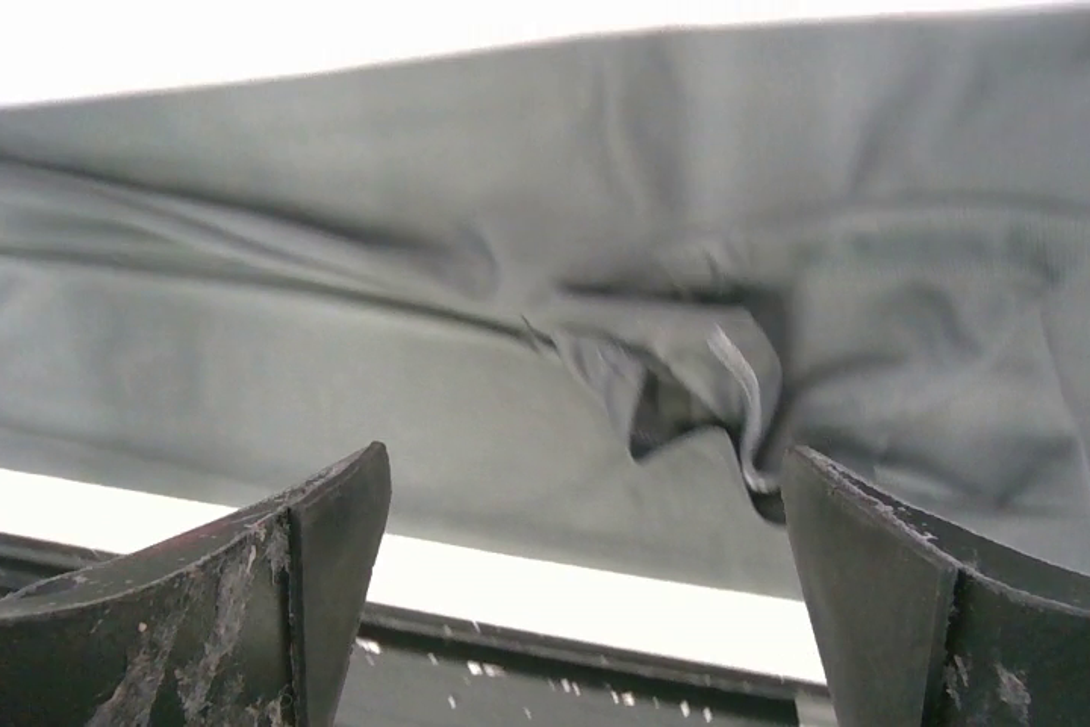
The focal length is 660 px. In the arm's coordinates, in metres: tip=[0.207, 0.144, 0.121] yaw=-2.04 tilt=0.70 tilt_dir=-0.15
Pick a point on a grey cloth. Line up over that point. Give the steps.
Grey cloth: pixel (843, 226)
Spot straight below the gripper: (655, 373)
Error right in the image ≈ 0.062 m
Error up in the image ≈ 0.053 m
Image right, in the arm's axes = (cos(yaw), sin(yaw)) = (cos(-2.04), sin(-2.04)) = (-0.452, -0.892)
Image up, in the arm's axes = (-sin(yaw), cos(yaw)) = (0.892, -0.452)
Move = error right * image right + error up * image up = 0.062 * (-0.452, -0.892) + 0.053 * (0.892, -0.452) = (0.019, -0.079) m
Goal = tip + move = (0.207, 0.144) + (0.019, -0.079) = (0.226, 0.065) m
Distance to move = sqrt(0.019^2 + (-0.079)^2) = 0.081 m
Already lined up (within 0.02 m)? 0.081 >= 0.02, so no
